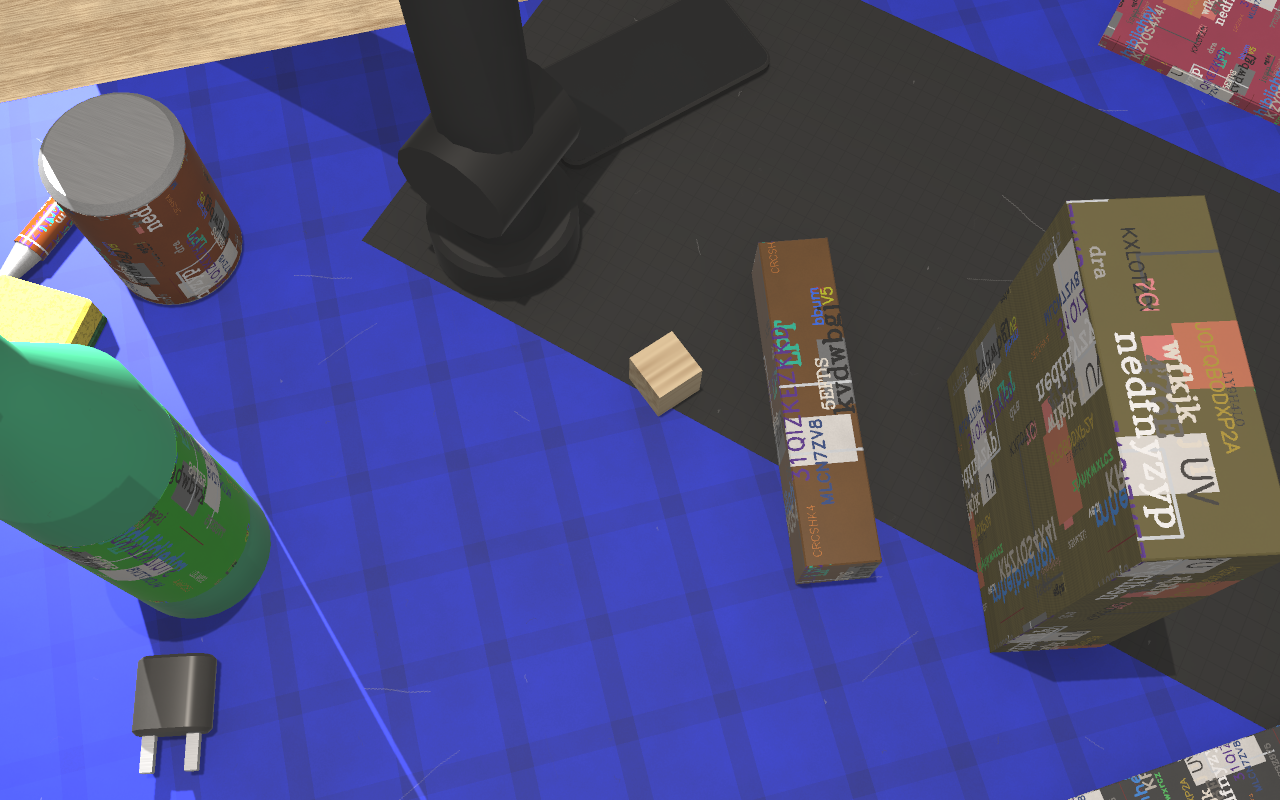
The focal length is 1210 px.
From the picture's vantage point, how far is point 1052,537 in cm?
54.1

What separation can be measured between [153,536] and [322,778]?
16.7 centimetres

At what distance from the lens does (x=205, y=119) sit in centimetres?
75.2

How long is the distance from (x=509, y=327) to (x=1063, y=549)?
33.2cm

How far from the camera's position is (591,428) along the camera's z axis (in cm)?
68.1

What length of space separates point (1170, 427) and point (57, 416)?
422 millimetres

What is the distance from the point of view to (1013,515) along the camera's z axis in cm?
59.1

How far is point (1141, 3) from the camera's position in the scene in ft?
2.575

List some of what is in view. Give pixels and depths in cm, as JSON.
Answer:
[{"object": "box", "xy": [1112, 431], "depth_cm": 47.3}, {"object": "block", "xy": [665, 373], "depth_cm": 66.3}]

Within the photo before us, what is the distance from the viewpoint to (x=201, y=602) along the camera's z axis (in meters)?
0.614

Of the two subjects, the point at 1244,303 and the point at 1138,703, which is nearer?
the point at 1138,703

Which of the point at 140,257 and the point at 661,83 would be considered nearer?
the point at 140,257

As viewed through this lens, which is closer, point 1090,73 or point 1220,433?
point 1220,433

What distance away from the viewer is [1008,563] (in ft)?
1.975

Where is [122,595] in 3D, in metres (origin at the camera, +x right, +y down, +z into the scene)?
(-0.275, 0.104, 0.642)

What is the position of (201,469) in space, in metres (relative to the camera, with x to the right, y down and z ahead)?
(-0.199, 0.031, 0.547)

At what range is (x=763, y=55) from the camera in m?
0.766

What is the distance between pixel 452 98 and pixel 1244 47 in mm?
527
